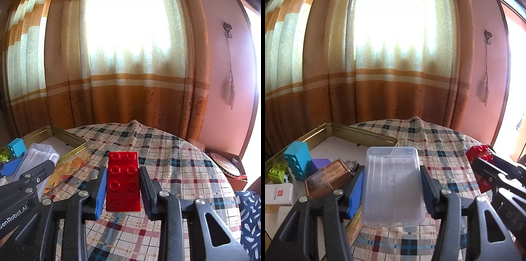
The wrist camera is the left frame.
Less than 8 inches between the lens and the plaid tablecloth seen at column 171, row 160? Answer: No
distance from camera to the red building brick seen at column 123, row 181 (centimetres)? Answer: Around 10.6 centimetres
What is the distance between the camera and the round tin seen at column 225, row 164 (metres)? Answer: Around 0.542 metres
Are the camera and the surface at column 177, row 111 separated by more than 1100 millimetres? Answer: No
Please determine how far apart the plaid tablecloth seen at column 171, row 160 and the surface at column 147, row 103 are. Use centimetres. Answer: Around 39.9 centimetres
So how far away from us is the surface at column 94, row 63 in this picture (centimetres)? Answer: Around 57.6 centimetres
